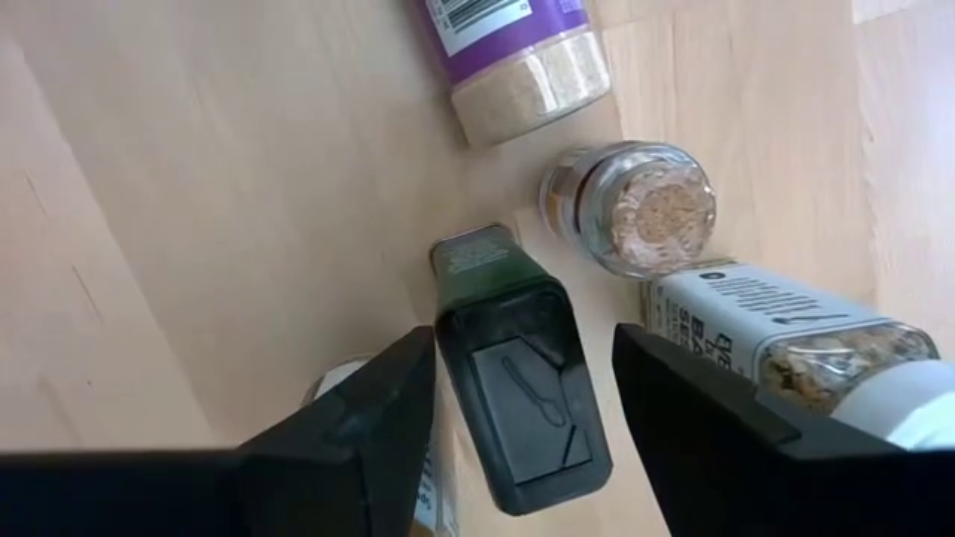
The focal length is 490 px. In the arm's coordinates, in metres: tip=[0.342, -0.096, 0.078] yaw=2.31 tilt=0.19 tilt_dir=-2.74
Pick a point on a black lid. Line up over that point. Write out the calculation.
Black lid: at (521, 390)
Going straight down, the gripper lands at: (521, 350)
Error right in the picture ≈ 0.000 m
Error up in the picture ≈ -0.010 m
Picture right, in the arm's axes = (cos(yaw), sin(yaw)) = (cos(2.31), sin(2.31)) = (-0.674, 0.739)
Picture up, in the arm's axes = (-sin(yaw), cos(yaw)) = (-0.739, -0.674)
Move = error right × picture right + error up × picture up = 0.000 × (-0.674, 0.739) + (-0.010) × (-0.739, -0.674) = (0.007, 0.007) m
New position = tip + move = (0.342, -0.096) + (0.007, 0.007) = (0.349, -0.089) m
Length of the move = √(0.007² + 0.007²) = 0.010 m
Lined up already (within 0.02 m)? 0.010 < 0.02, so yes
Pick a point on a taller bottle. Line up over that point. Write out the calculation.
Taller bottle: at (776, 336)
Going straight down, the gripper lands at: (521, 350)
Error right in the picture ≈ 0.069 m
Error up in the picture ≈ -0.002 m
Picture right, in the arm's axes = (cos(yaw), sin(yaw)) = (cos(2.31), sin(2.31)) = (-0.674, 0.739)
Picture up, in the arm's axes = (-sin(yaw), cos(yaw)) = (-0.739, -0.674)
Move = error right × picture right + error up × picture up = 0.069 × (-0.674, 0.739) + (-0.002) × (-0.739, -0.674) = (-0.045, 0.052) m
New position = tip + move = (0.342, -0.096) + (-0.045, 0.052) = (0.297, -0.044) m
Length of the move = √((-0.045)² + 0.052²) = 0.069 m
Lined up already (within 0.02 m)? 0.069 ≥ 0.02, so no
